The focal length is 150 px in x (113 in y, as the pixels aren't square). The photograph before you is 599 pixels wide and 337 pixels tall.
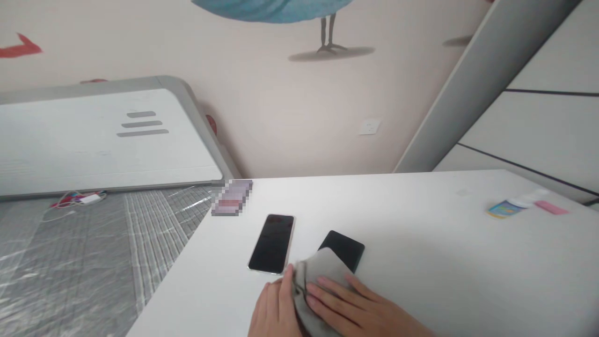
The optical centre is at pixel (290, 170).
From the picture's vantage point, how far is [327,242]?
11.99 inches

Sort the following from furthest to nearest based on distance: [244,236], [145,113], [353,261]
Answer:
1. [145,113]
2. [244,236]
3. [353,261]

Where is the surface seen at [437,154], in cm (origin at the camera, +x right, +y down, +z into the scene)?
(71.2, -10.4, 72.0)

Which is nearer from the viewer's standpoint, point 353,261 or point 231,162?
point 353,261

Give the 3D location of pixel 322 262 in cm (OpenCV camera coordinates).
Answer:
(5.9, 22.4, 27.2)

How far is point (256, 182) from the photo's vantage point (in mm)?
529

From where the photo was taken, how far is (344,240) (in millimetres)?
307

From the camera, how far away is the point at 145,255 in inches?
19.92

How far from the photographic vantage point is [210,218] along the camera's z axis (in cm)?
40.3

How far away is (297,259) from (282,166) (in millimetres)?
582

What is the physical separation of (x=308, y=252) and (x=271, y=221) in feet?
0.385

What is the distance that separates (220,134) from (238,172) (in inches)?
11.09

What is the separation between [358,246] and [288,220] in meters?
0.158

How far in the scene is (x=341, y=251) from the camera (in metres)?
0.288

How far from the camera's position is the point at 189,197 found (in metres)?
0.744

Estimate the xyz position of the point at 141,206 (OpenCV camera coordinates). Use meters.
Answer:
(-0.726, 0.232, 0.727)

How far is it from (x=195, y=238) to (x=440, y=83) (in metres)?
1.392

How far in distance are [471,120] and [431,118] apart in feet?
0.483

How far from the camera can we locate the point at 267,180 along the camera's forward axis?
53.9cm

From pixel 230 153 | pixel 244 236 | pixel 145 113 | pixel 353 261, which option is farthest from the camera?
pixel 230 153

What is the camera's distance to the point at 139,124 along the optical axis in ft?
1.886

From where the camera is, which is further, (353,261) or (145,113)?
(145,113)
